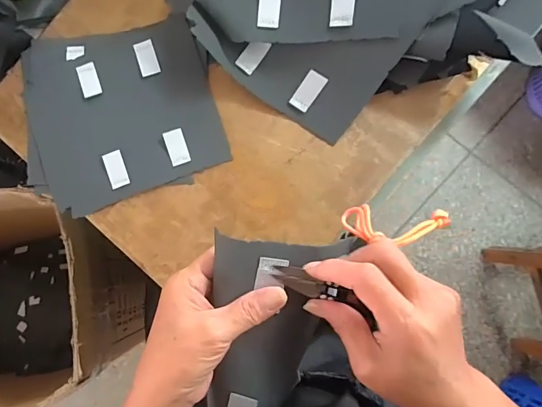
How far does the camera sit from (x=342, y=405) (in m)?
0.350

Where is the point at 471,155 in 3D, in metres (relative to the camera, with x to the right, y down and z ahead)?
(0.578, -0.137, 1.299)

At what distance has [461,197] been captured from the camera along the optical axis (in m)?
1.262

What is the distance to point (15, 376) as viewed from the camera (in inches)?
37.27

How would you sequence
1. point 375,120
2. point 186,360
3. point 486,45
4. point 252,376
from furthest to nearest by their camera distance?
point 375,120
point 486,45
point 252,376
point 186,360

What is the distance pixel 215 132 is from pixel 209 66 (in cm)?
7.1

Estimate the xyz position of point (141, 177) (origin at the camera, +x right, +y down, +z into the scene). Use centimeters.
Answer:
(-13.8, -2.7, 40.2)

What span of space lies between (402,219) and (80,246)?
936mm

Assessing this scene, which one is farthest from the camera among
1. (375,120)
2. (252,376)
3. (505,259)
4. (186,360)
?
(505,259)

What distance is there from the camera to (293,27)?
15.63 inches

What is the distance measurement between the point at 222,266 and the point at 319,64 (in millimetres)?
246

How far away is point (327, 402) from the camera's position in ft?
1.173

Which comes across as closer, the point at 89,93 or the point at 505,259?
the point at 89,93

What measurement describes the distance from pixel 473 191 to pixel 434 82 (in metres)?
0.926

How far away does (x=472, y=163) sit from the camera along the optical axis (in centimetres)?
129.2

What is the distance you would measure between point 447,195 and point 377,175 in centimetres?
91.6

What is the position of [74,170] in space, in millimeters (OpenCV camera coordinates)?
(-210, -35, 394)

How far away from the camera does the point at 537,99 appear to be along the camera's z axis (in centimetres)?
127.4

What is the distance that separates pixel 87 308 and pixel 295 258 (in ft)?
1.538

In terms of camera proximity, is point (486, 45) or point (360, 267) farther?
point (486, 45)

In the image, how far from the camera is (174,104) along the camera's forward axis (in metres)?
0.414

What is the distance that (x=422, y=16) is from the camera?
0.382 metres
